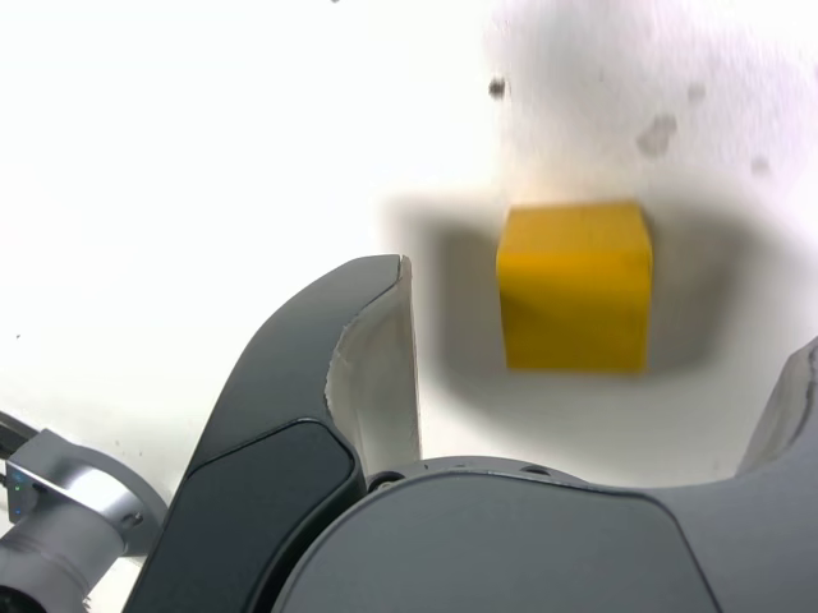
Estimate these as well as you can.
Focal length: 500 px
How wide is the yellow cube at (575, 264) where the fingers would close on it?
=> 4.0 cm
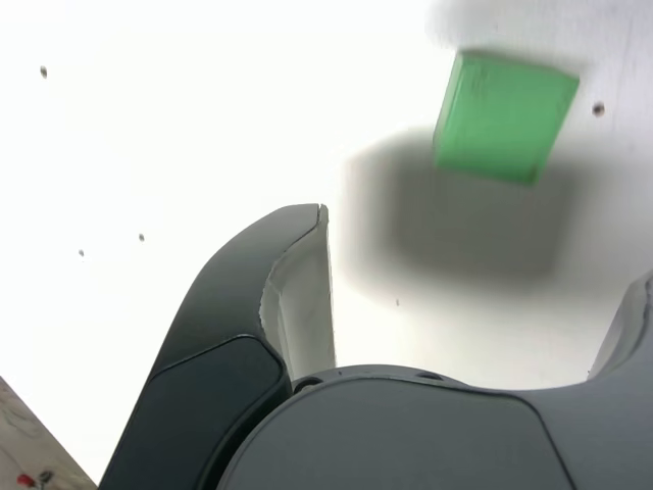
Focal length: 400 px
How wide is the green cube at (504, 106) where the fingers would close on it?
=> 4.1 cm
